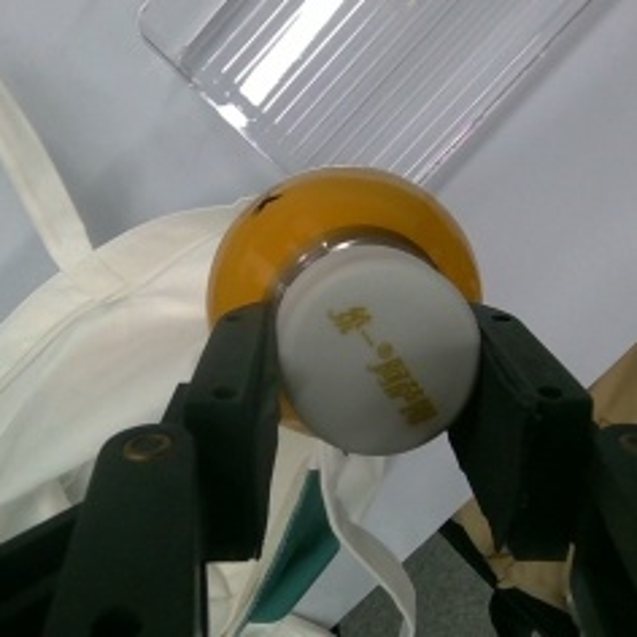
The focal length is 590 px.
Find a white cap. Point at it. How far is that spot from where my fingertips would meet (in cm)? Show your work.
Where the fingertips would meet: pixel (357, 351), depth ≈ 11.4 cm
White cap: pixel (376, 327), depth ≈ 8.9 cm
Forward = object depth − fingertip depth = 8.9 − 11.4 = -2.5 cm
Right of the fingertips ≈ 0.1 cm
Down from the fingertips ≈ -0.5 cm
Total distance = √(forward² + right² + down²) = √((-2.5)² + 0.1² + (-0.5)²) = 2.6 cm
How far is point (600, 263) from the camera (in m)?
0.376
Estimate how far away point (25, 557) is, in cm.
6.4
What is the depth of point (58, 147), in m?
0.362
